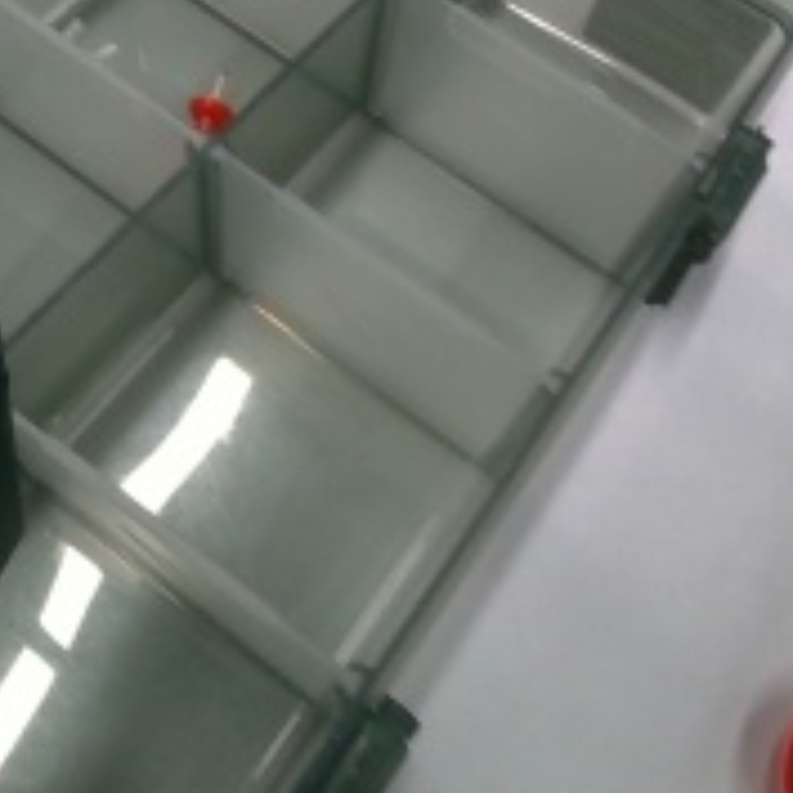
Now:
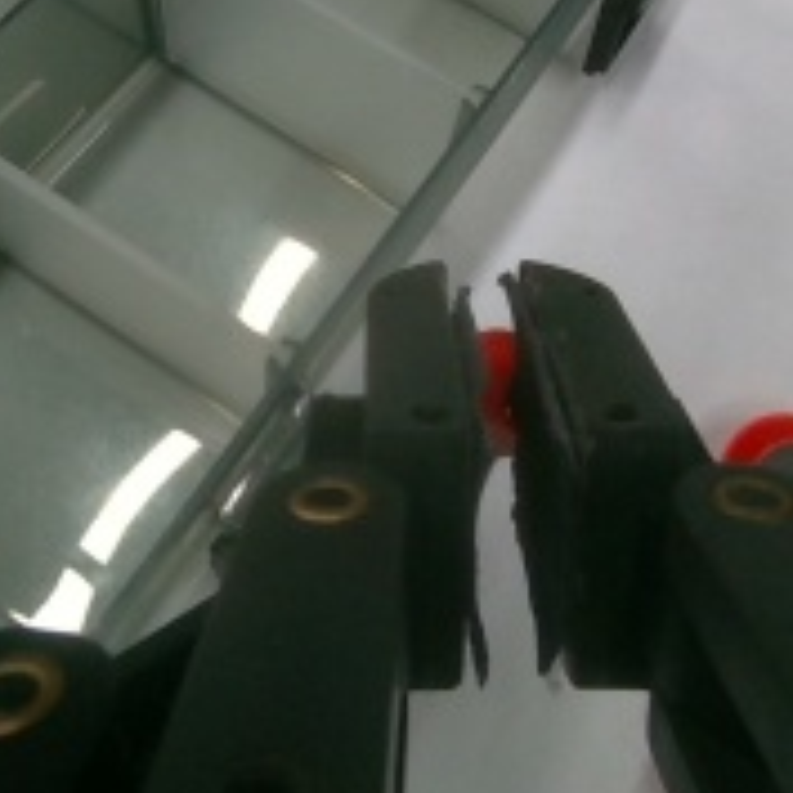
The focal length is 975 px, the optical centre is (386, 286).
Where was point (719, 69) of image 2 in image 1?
[779, 297]
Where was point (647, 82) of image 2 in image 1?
[706, 310]
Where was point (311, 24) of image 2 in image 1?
[383, 287]
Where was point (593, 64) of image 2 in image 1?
[656, 297]
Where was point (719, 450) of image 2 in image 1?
[779, 738]
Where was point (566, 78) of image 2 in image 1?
[625, 304]
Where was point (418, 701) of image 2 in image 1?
out of view
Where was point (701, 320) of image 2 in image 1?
[761, 578]
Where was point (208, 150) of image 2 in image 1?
[259, 375]
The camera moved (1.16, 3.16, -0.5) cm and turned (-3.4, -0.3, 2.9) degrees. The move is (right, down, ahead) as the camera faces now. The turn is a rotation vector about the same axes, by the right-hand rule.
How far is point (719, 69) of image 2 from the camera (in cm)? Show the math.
In image 1: (779, 297)
Lens distortion: small
Corrected for the turn = (779, 297) rotated by (3.4, 0.3, -2.9) degrees = (784, 219)
Shift in y = 219 - 69 = 150 px
Pixels from centre = 219 - 286 = -67 px
Depth = (focal length × move down - pixels from centre × move ahead) / shift = (975 × 3.16 - (-67) × (-0.5)) / 150 = (3081 - 33.5) / 150 = 3047.5 / 150 = 20.3 cm
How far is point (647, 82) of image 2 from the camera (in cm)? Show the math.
In image 1: (706, 310)
Lens distortion: small
Corrected for the turn = (706, 310) rotated by (3.4, 0.3, -2.9) degrees = (711, 236)
Shift in y = 236 - 82 = 154 px
Pixels from centre = 236 - 286 = -50 px
Depth = (focal length × move down - pixels from centre × move ahead) / shift = (975 × 3.16 - (-50) × (-0.5)) / 154 = (3081 - 25) / 154 = 3056 / 154 = 19.8 cm
